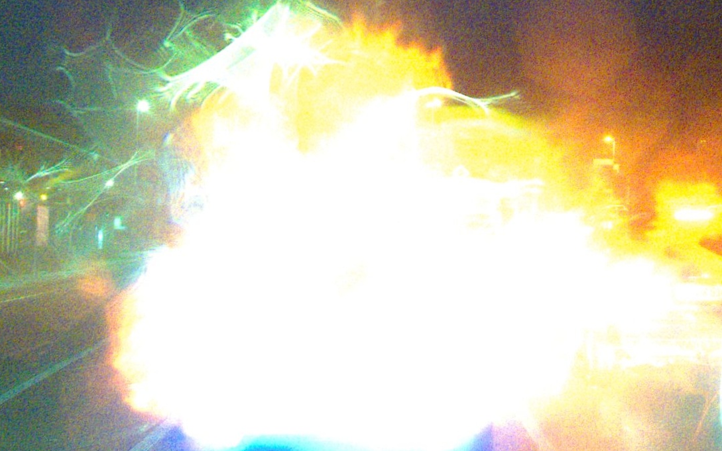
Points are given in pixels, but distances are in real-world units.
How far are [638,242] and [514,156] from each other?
36.5m

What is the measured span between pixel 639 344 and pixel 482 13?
4093 centimetres

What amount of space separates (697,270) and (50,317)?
37.1 feet

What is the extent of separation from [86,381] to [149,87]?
228 inches

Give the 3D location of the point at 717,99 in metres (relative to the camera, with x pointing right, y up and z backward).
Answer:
(12.52, 4.23, -37.11)

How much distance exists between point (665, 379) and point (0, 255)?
85.9 ft

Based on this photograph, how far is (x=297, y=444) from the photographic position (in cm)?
552

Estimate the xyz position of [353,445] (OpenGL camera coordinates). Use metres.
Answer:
(-0.04, -1.08, -5.51)

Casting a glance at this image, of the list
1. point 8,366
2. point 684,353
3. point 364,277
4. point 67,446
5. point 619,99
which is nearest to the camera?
point 364,277

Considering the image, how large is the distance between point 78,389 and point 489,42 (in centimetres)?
4122

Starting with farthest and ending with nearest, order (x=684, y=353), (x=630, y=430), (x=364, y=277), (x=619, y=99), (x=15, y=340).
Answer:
(x=619, y=99) → (x=15, y=340) → (x=684, y=353) → (x=630, y=430) → (x=364, y=277)

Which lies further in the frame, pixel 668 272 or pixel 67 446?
pixel 668 272

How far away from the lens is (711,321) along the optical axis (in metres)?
9.57

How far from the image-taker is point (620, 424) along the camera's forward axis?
8517 mm

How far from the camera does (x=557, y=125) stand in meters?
49.3

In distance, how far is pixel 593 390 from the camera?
32.5ft

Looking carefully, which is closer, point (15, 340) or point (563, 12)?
point (15, 340)

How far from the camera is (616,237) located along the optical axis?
9748 mm

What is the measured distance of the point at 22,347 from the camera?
45.6 feet

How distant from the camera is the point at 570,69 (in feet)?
161

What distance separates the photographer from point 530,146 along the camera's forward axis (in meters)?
49.6

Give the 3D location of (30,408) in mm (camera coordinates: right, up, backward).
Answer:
(-2735, -1454, -9005)

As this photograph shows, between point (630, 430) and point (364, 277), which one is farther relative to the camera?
point (630, 430)
